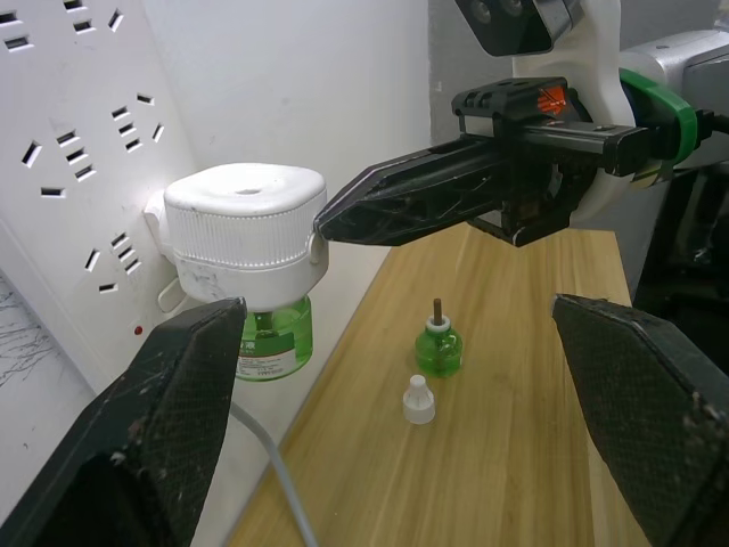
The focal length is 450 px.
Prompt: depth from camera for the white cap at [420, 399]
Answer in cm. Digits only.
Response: 36.1

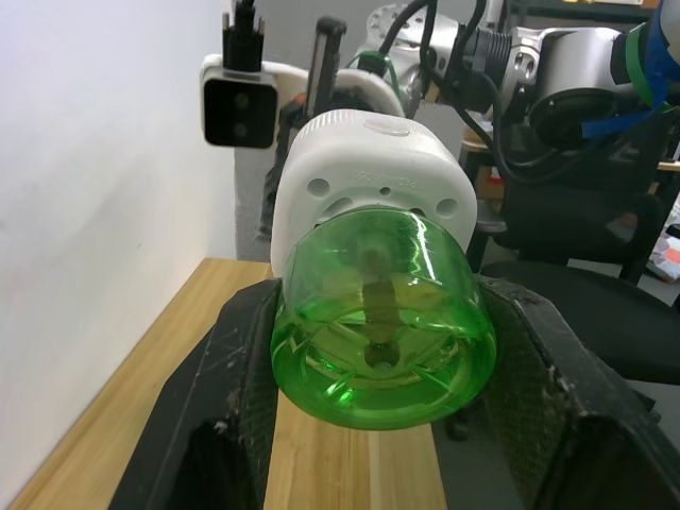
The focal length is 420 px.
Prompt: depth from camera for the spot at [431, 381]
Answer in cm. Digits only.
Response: 8.2

